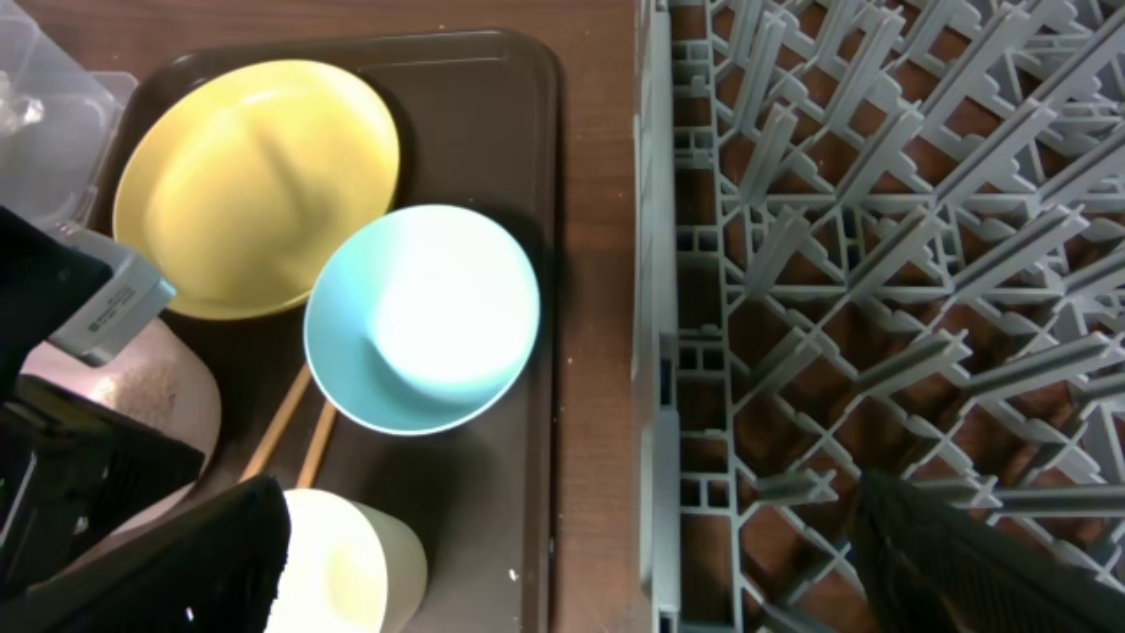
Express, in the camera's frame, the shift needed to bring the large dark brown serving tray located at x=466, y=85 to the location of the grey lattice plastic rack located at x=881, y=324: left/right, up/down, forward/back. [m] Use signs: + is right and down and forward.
(0.231, 0.160, -0.087)
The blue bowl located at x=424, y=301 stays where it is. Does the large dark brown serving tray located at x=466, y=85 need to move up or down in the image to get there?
down
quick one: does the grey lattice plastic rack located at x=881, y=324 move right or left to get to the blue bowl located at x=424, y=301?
left
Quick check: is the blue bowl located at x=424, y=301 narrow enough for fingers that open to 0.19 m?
Yes.
